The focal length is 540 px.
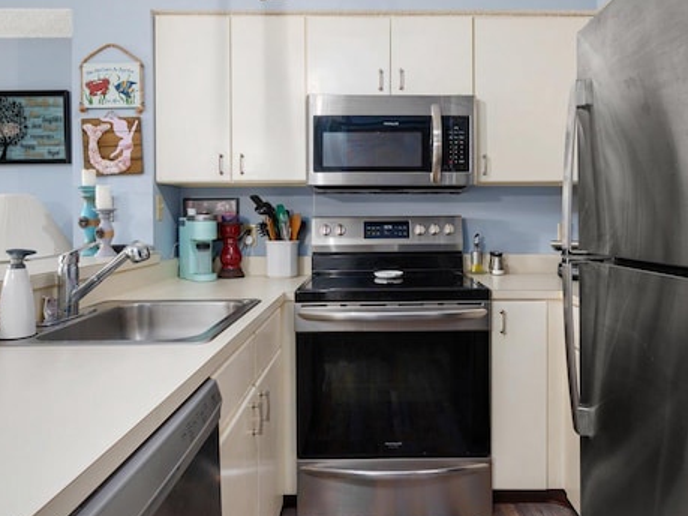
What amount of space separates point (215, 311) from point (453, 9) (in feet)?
5.55

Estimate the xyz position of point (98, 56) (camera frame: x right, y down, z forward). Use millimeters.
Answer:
(-1078, -891, 2460)

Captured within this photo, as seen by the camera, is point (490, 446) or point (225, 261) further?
point (225, 261)

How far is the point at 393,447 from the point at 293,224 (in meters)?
1.13

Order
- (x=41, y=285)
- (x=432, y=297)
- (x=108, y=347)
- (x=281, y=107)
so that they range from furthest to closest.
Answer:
(x=281, y=107), (x=432, y=297), (x=41, y=285), (x=108, y=347)

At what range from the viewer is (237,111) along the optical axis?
241cm

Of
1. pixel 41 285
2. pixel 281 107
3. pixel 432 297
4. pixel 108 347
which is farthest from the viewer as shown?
pixel 281 107

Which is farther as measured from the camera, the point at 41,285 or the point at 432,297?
the point at 432,297

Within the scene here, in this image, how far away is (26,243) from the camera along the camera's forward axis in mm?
2413

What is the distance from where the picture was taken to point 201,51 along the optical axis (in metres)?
2.41

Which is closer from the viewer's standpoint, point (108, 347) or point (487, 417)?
point (108, 347)

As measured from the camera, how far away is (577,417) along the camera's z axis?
1.20m

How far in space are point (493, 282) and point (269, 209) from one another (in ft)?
3.51

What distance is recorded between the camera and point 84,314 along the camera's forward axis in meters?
1.68

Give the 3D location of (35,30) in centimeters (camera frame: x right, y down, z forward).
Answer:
(-154, -114, 283)

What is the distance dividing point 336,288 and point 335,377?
1.09ft

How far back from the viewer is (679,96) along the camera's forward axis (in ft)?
2.65

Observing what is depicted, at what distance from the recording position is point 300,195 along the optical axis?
2700mm

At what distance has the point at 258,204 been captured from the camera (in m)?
2.53

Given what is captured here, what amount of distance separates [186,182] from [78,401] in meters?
1.72

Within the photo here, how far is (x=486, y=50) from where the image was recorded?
2324 millimetres

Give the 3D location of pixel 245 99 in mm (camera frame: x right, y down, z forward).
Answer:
(-431, -696, 2404)

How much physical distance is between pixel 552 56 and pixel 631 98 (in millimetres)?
1546
